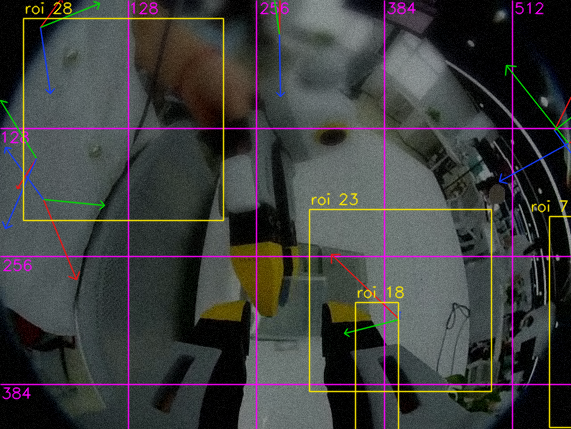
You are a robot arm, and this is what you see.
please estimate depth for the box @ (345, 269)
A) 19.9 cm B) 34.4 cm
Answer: B
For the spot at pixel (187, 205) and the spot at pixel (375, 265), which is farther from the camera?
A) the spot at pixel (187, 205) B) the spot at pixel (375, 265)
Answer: B
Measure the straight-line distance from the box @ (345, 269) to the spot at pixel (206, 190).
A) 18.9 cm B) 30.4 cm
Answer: B
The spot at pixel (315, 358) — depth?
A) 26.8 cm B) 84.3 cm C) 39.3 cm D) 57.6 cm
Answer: A
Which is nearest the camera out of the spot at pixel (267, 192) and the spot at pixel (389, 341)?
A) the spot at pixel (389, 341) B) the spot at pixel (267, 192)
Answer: B
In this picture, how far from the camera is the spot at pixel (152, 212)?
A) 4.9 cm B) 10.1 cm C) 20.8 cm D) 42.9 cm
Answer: C
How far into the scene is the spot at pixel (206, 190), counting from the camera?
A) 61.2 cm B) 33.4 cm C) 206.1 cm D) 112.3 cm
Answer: B
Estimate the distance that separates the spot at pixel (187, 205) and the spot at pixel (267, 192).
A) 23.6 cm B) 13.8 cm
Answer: A
